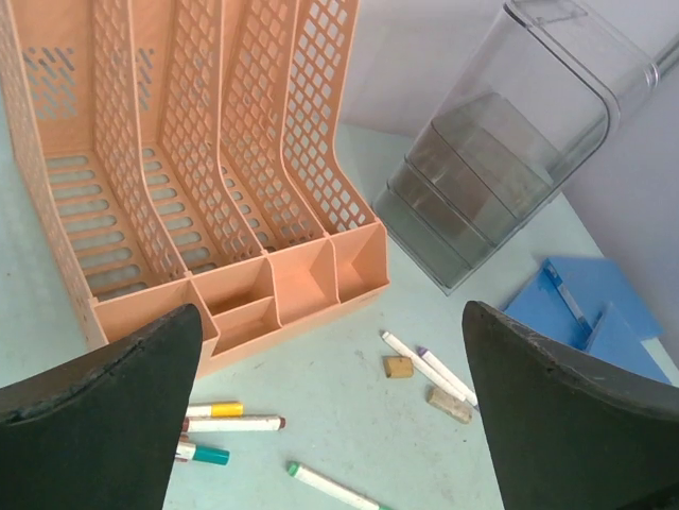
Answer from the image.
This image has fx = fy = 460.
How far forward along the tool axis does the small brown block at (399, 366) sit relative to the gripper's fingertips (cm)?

15.8

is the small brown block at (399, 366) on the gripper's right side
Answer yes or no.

Yes.

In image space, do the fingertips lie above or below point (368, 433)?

Above.

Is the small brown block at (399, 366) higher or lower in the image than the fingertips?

Lower.

